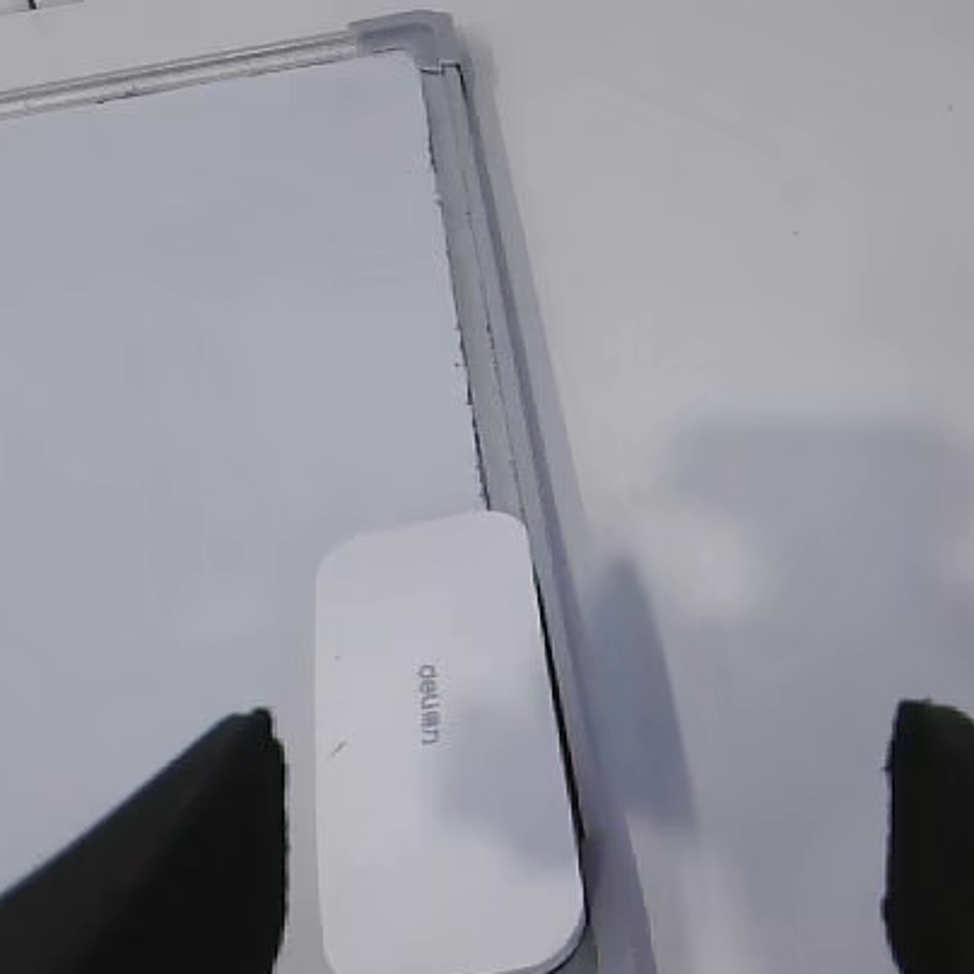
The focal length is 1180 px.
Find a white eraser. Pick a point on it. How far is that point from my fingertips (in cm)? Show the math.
Where the fingertips would meet: pixel (580, 782), depth: about 12.1 cm
White eraser: pixel (437, 750), depth: about 29.3 cm
Ahead = object depth - fingertip depth = 29.3 - 12.1 = 17.2 cm
Right of the fingertips: about -3.7 cm
Down from the fingertips: about 2.8 cm
Distance = sqrt(ahead^2 + right^2 + down^2) = sqrt(17.2^2 + (-3.7)^2 + 2.8^2) = 17.8 cm
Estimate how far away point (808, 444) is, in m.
0.391
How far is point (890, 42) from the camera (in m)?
0.516
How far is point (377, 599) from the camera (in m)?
0.327
